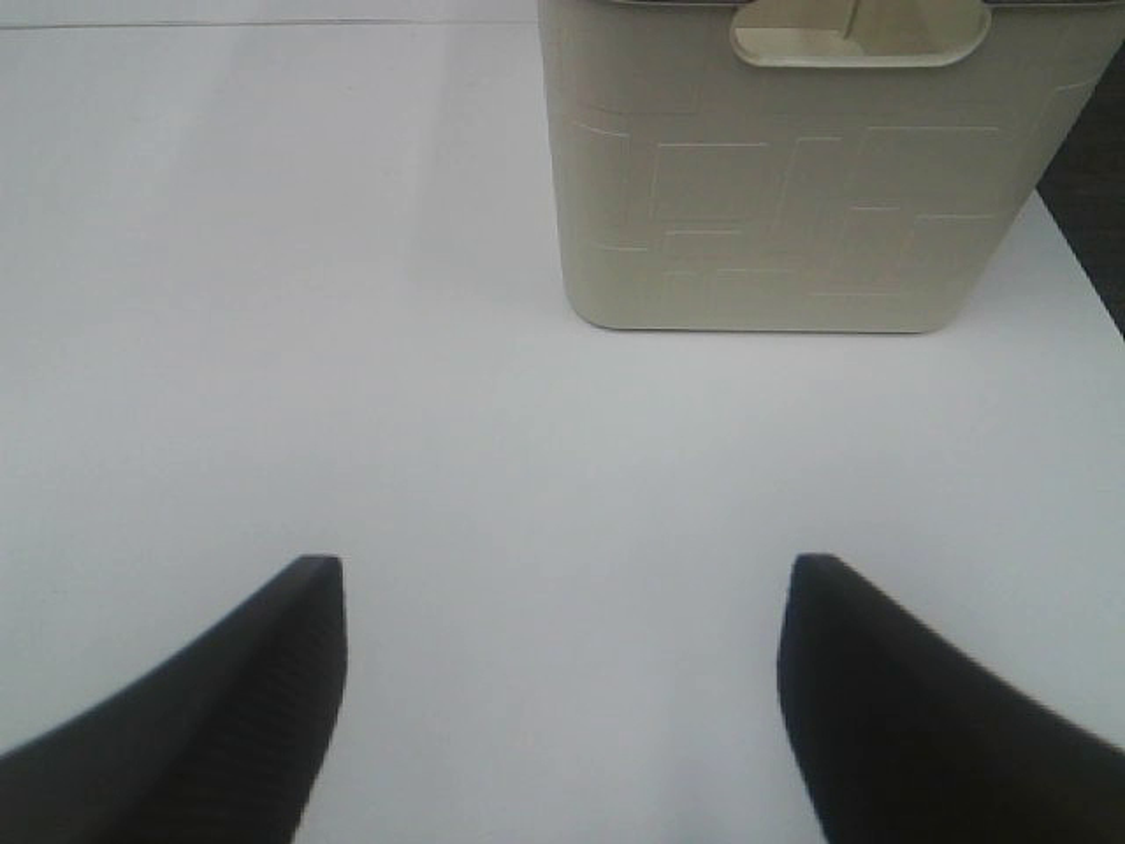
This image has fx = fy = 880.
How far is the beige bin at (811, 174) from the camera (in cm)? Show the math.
Real size ≈ 20.8 cm
Edges: (552, 167), (1046, 167)
Apparent size = 1046 - 552 = 494 px
Depth = focal length · real size / apparent size = 880 · 20.8 / 494 = 37.1 cm
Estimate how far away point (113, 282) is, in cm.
49.0
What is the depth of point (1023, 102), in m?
0.340
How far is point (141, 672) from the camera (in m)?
0.353
